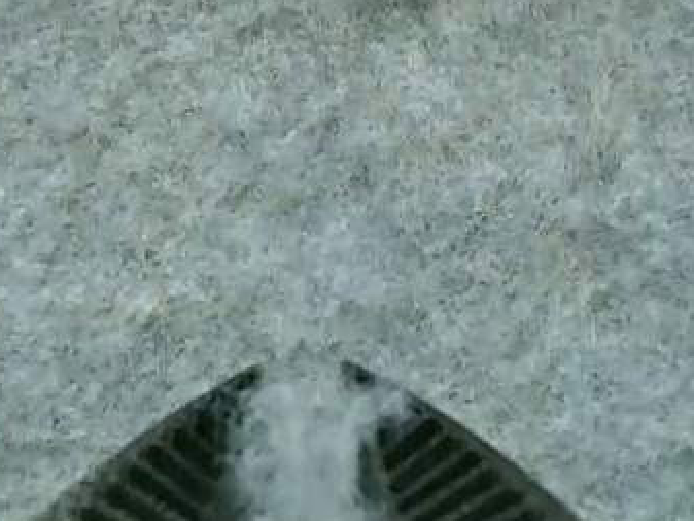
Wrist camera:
Query: Please tell me the depth of pixel 606,202 as seen from the camera. Round it.
Result: Approximately 18 cm.
Query: Now find how far pixel 248,155 is from pixel 64,439. Round it.
Result: Roughly 6 cm.
Query: Distance of pixel 248,155 from the lens? Round it.
Result: Roughly 18 cm from the viewpoint.
